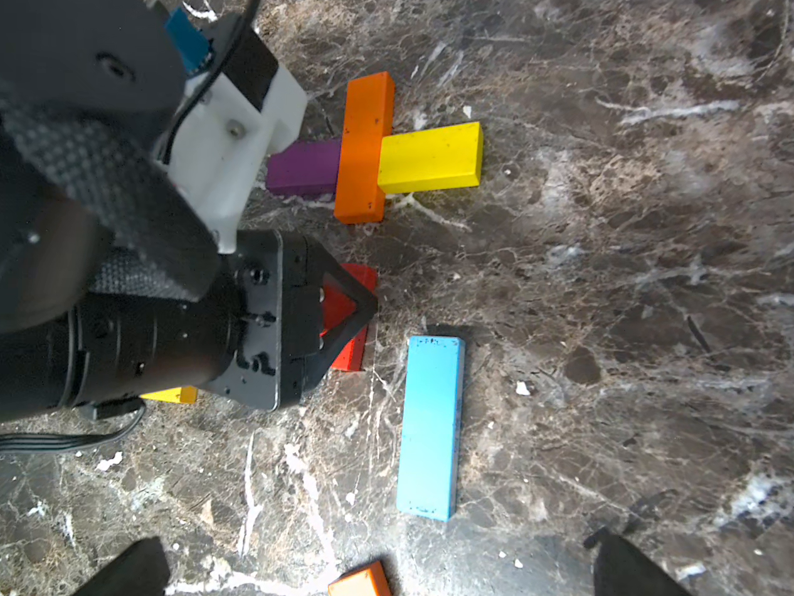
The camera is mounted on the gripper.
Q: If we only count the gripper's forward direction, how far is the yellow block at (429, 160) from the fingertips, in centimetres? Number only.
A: 20
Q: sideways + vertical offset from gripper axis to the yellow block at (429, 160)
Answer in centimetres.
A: right by 3, then up by 5
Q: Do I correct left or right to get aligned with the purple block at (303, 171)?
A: left
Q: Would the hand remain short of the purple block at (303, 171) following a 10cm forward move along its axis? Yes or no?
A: Yes.
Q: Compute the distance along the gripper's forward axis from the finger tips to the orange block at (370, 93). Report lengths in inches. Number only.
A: 10
